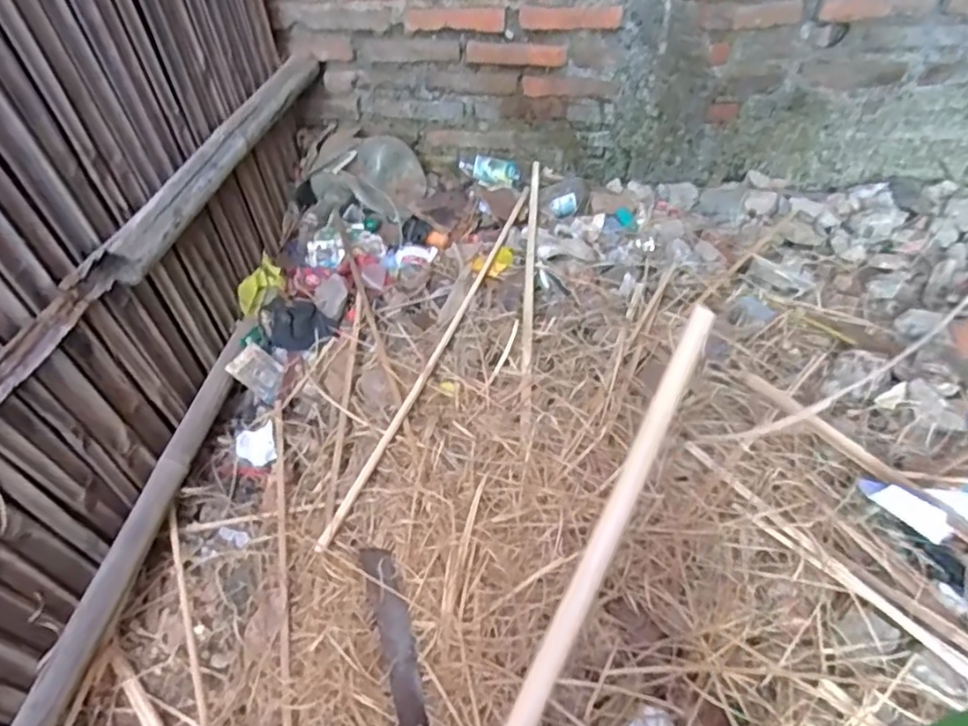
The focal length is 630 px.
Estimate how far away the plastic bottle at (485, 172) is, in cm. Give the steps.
Opposite edges: (457, 165), (520, 177)
Actual size: about 14.9 cm
Size in pixels = sqrt((520 - 457)^2 + (177 - 165)^2) = 64 px
Depth = focal length * actual size / size in pixels = 630 * 14.9 / 64 = 146.7 cm
